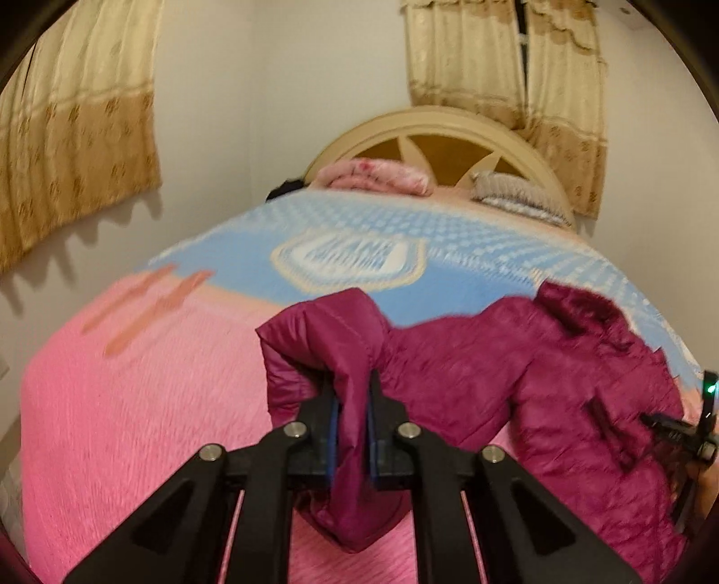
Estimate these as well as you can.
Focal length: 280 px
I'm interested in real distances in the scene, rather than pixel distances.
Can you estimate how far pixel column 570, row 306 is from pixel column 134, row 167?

about 161.0 cm

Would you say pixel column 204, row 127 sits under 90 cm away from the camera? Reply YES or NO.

NO

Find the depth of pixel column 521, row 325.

about 33.4 cm

